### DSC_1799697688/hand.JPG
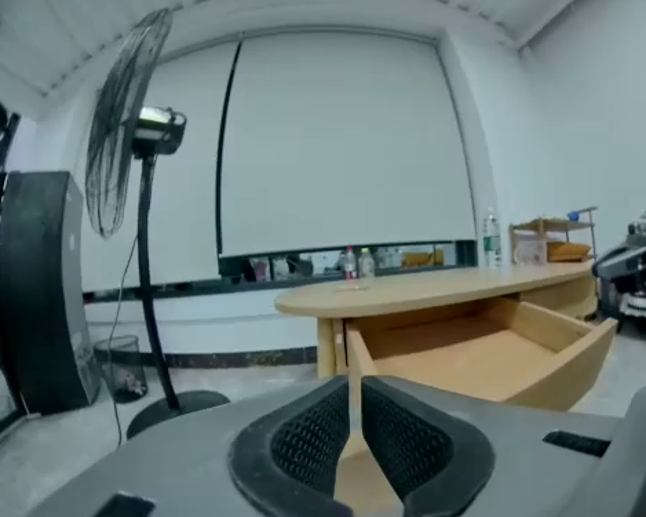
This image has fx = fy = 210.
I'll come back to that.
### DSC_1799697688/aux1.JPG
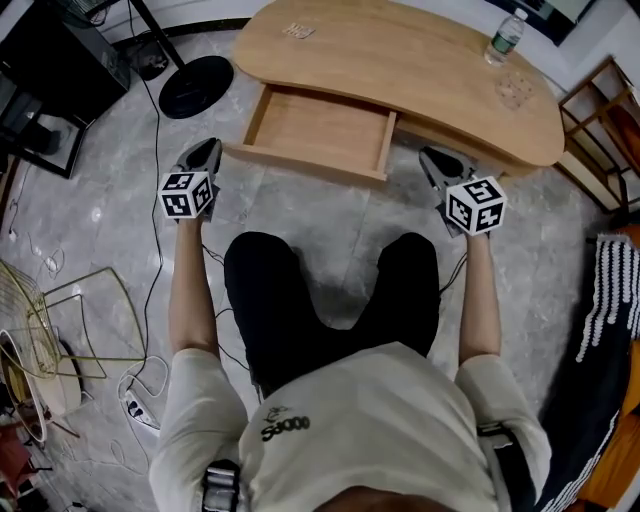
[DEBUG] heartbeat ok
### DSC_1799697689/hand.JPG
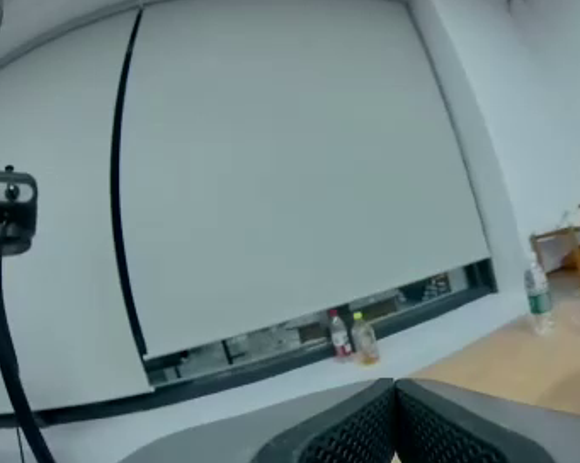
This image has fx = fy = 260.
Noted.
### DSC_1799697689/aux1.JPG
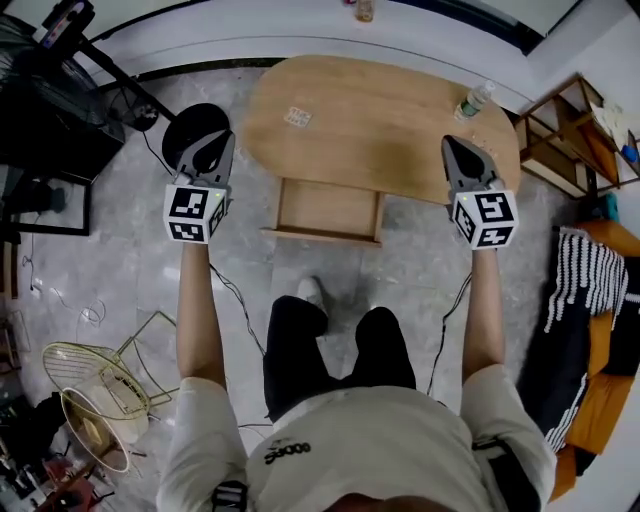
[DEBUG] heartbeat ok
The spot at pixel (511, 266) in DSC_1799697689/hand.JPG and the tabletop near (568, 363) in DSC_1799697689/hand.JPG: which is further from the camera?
The farther one is the spot at pixel (511, 266) in DSC_1799697689/hand.JPG.
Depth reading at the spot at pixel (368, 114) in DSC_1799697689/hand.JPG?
Close to 1.212 m.
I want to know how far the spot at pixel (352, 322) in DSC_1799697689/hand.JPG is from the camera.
It's roughly 1.024 m from the lens.
